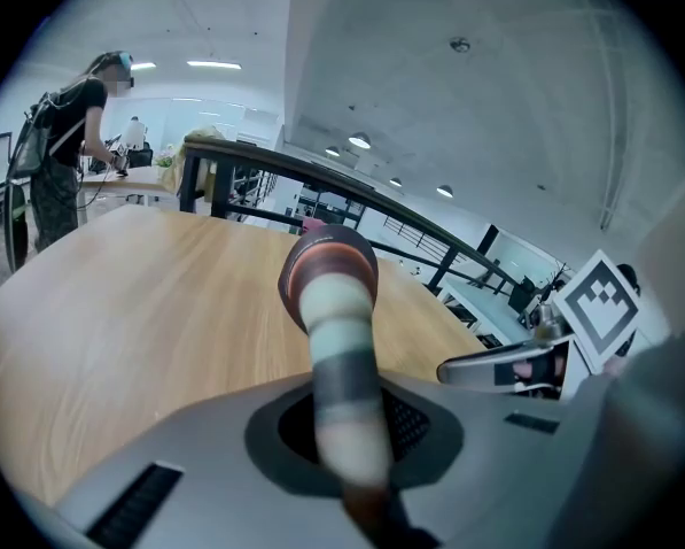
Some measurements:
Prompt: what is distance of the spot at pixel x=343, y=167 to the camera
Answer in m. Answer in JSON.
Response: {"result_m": 6.19}

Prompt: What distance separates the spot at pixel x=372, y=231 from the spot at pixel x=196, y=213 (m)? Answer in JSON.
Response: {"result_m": 7.67}

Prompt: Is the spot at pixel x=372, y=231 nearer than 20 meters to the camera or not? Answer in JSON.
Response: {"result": true}

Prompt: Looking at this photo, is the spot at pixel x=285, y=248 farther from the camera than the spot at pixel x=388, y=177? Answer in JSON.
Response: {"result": false}

